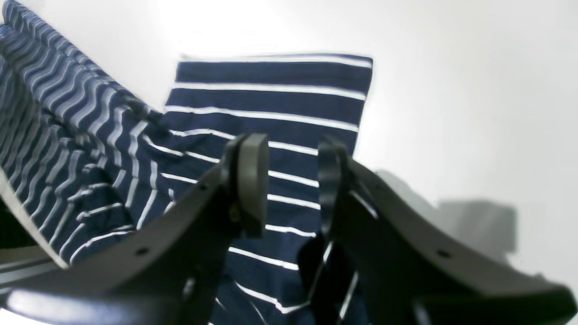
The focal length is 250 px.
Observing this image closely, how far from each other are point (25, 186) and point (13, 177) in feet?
0.13

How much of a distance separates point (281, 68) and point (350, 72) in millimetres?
61

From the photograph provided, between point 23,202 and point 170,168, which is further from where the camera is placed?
point 23,202

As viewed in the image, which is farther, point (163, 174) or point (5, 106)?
point (5, 106)

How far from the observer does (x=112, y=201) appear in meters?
0.28

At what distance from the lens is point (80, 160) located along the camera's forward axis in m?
0.30

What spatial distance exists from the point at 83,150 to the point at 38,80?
14.3cm

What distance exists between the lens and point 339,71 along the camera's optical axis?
0.20 meters

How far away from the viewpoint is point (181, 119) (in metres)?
0.25

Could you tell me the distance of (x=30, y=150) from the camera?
34.6 centimetres

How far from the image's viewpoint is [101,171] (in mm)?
287

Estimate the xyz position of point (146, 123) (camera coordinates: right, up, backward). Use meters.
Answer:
(-0.151, 0.042, -0.261)

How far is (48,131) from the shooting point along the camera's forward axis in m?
0.33

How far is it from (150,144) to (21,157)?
26.4 cm

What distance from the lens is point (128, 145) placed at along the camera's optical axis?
26.3 cm

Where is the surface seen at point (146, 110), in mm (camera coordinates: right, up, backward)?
(-155, 56, -267)

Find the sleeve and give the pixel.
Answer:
(270, 99)
